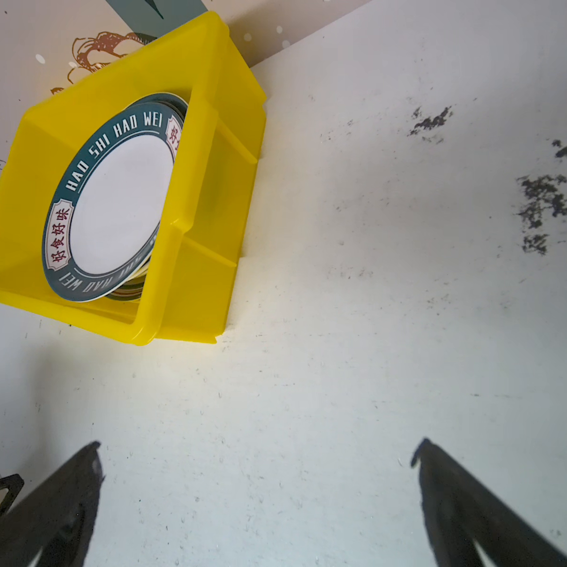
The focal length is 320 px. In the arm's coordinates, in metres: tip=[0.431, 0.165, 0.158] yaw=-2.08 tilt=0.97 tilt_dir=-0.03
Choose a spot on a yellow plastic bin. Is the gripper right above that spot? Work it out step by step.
Yellow plastic bin: at (194, 315)
Where the gripper would land: (378, 429)
Gap right in the image ≈ -0.119 m
Gap up in the image ≈ 0.077 m
Image right, in the arm's axes = (cos(yaw), sin(yaw)) = (cos(-2.08), sin(-2.08)) = (-0.487, -0.873)
Image up, in the arm's axes = (-sin(yaw), cos(yaw)) = (0.873, -0.487)
Move = gap right × image right + gap up × image up = -0.119 × (-0.487, -0.873) + 0.077 × (0.873, -0.487) = (0.125, 0.066) m
Target = tip + move = (0.431, 0.165) + (0.125, 0.066) = (0.556, 0.231) m
Distance to move = √(0.125² + 0.066²) = 0.141 m
Lined up (within 0.02 m)? 0.141 ≥ 0.02, so no
